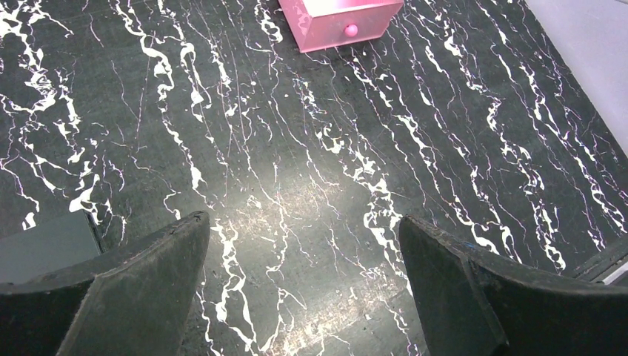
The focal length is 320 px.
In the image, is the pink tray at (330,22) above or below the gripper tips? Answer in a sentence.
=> The pink tray at (330,22) appears above the gripper tips in the image.
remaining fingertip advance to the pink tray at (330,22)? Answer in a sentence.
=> Moving straight along its axis, the tool tip reaches the level of the pink tray after 0.372 metres.
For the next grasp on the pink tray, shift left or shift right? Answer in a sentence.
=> With respect to the fingers, the pink tray is located on the right.
